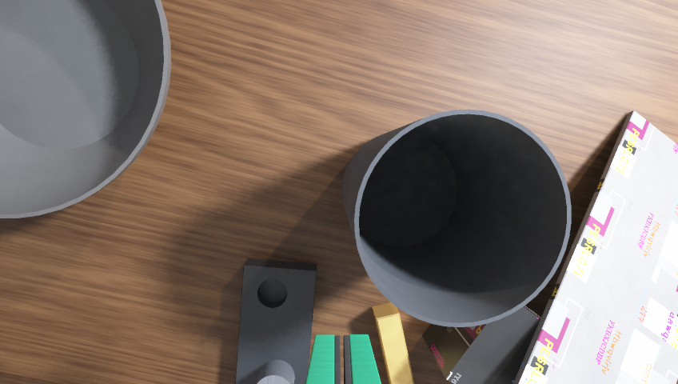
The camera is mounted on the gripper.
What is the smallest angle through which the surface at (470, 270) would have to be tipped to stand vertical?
1°
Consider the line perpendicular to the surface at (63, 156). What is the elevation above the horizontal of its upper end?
49°
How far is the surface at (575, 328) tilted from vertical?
69°
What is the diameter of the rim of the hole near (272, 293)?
1.6cm
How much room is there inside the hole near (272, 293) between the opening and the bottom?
0.9cm
